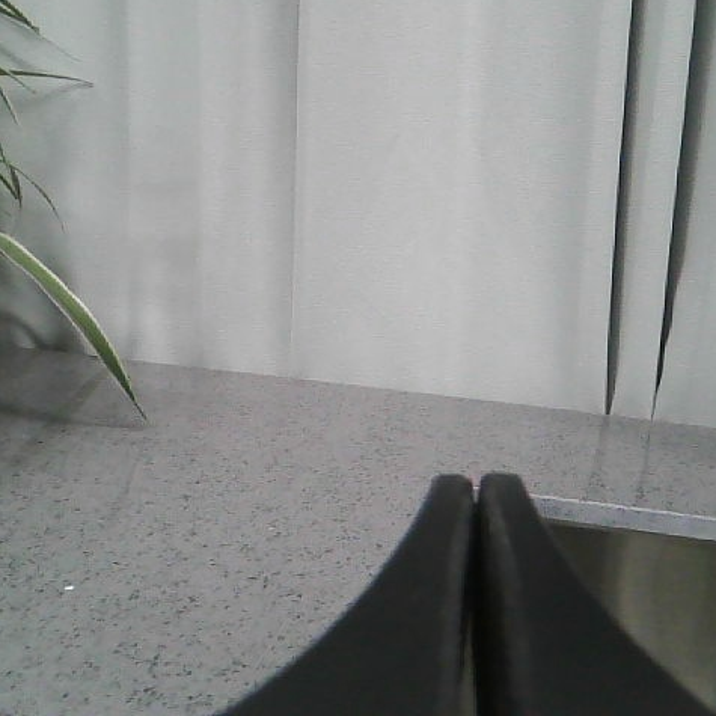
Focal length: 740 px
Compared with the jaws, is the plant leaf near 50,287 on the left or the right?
left
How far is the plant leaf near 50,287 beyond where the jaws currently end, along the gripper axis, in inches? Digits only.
13.8
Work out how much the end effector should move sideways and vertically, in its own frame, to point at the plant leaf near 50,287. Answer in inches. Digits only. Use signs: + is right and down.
[-9.4, 3.2]
